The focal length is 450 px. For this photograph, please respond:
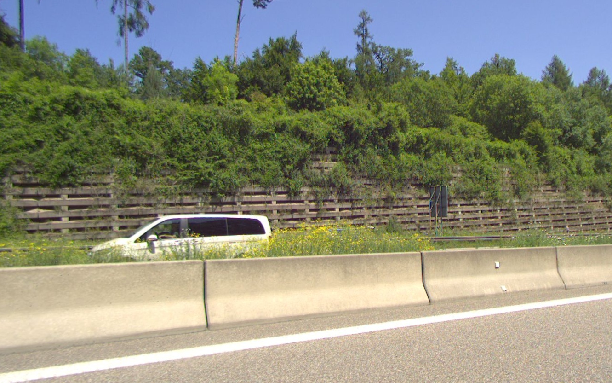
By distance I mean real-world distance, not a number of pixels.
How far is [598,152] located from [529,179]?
12.9 m

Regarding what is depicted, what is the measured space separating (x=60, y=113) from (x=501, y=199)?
3476 cm

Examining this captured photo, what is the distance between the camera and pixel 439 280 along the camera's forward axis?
7.34 metres

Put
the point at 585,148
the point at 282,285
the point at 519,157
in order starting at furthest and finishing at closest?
the point at 585,148 > the point at 519,157 > the point at 282,285

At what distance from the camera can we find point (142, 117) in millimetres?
28391

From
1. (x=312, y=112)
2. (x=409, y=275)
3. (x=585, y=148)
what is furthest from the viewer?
(x=585, y=148)

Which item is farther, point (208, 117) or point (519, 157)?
point (519, 157)

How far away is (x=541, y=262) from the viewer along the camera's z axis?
338 inches

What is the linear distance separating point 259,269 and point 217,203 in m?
23.6

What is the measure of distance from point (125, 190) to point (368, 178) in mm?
17010

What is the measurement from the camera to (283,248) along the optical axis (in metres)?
7.17

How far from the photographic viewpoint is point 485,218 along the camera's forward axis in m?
39.0

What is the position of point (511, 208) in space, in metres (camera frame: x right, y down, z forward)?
(19.18, 1.53, 40.52)

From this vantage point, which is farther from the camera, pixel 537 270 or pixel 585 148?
pixel 585 148

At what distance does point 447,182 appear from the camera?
38.2m

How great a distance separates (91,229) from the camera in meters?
26.0

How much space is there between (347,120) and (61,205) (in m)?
19.3

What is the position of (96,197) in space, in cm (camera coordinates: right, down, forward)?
(-1155, 36, 2647)

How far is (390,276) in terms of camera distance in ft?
23.1

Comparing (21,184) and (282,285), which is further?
(21,184)

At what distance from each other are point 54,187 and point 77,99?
5.12 metres

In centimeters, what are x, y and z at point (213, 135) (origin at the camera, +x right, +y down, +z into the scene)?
(-586, -348, 3011)

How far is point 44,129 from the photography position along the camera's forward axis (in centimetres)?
2606
